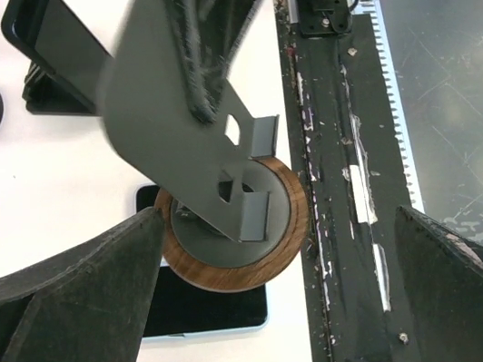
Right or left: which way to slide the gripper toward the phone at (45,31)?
left
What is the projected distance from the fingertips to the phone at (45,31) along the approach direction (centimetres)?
25
